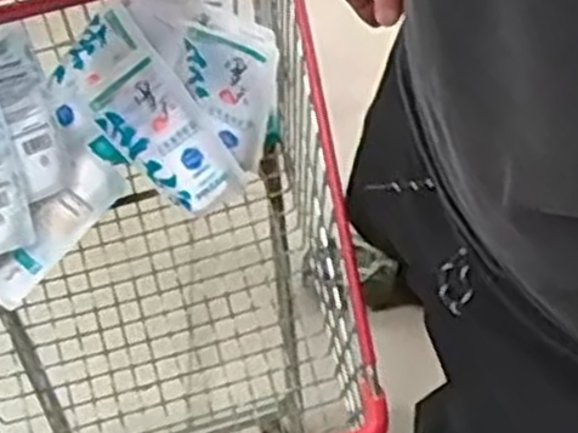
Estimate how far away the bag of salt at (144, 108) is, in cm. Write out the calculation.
Endpoints: (83, 30), (213, 207)
True size ≈ 25.0 cm
Apparent size = sqrt((213 - 83)^2 + (207 - 30)^2) = 220 px
Focal length ≈ 920 px
Distance = focal length * true size / apparent size = 920 * 25.0 / 220 = 104.5 cm
